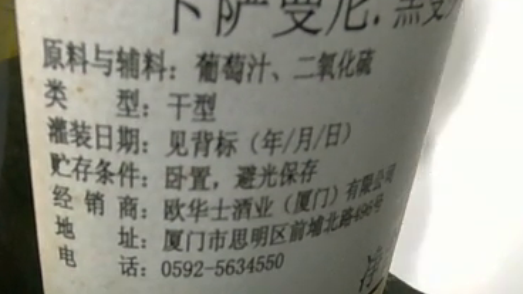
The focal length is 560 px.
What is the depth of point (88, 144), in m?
0.060
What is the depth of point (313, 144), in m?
0.063
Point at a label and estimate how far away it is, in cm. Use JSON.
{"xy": [228, 90], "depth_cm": 5.7}
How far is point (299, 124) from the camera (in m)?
0.061
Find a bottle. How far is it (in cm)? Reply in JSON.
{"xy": [178, 44], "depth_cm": 5.4}
